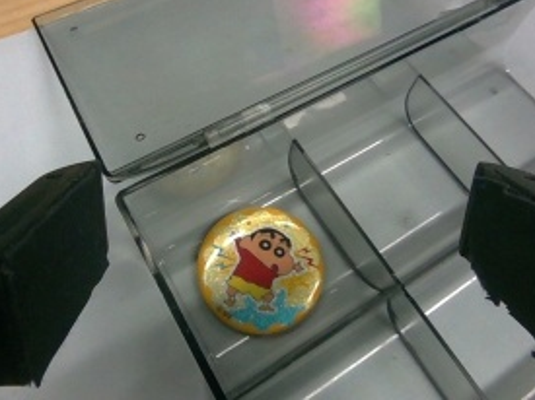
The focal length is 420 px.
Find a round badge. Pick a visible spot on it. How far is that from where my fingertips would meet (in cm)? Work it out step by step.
Where the fingertips would meet: at (281, 195), depth ≈ 11.4 cm
Round badge: at (261, 268), depth ≈ 14.7 cm
Forward = object depth - fingertip depth = 14.7 - 11.4 = 3.3 cm
Right of the fingertips ≈ -0.4 cm
Down from the fingertips ≈ 2.8 cm
Straight-line distance = sqrt(forward^2 + right^2 + down^2) = sqrt(3.3^2 + (-0.4)^2 + 2.8^2) = 4.3 cm
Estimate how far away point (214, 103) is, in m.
0.18
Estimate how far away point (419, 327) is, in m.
0.14
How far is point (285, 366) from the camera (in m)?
0.14
